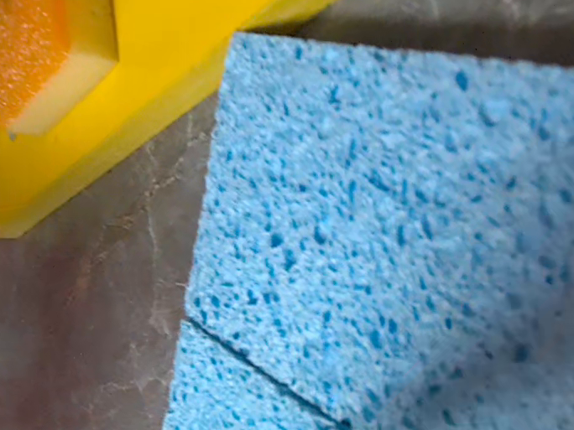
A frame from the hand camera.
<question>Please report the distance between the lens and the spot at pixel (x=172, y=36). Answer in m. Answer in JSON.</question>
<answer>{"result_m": 0.191}</answer>
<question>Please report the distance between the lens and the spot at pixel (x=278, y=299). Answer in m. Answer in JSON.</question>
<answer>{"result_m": 0.143}</answer>
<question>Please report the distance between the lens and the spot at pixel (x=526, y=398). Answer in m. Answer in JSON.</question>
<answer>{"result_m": 0.088}</answer>
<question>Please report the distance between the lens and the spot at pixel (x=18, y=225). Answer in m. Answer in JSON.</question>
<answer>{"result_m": 0.309}</answer>
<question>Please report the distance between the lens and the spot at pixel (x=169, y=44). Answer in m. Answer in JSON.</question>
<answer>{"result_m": 0.192}</answer>
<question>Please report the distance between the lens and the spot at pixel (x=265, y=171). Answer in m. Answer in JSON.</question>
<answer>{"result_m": 0.150}</answer>
